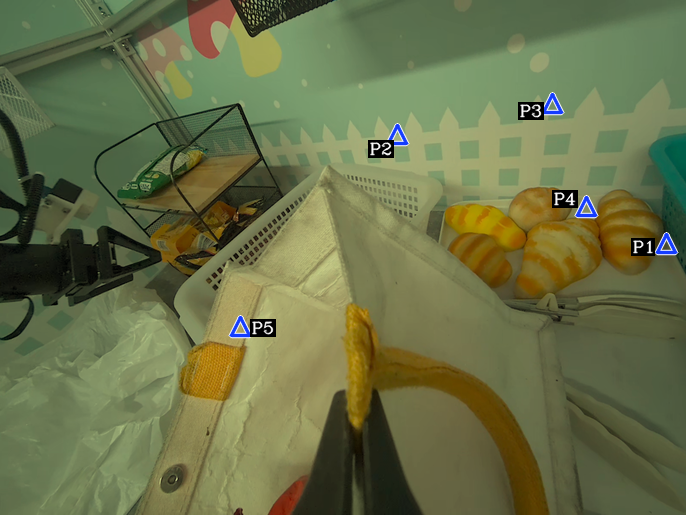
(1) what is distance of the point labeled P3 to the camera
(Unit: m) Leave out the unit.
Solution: 0.365
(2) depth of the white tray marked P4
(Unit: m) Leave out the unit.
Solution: 0.403
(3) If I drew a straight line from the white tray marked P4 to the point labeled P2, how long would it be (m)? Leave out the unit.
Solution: 0.312
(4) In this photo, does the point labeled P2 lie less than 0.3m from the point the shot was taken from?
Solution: Nope
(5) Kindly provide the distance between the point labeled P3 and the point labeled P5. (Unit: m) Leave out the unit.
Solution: 0.459
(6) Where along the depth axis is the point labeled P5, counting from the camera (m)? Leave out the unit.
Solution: 0.253
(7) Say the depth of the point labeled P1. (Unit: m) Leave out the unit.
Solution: 0.322
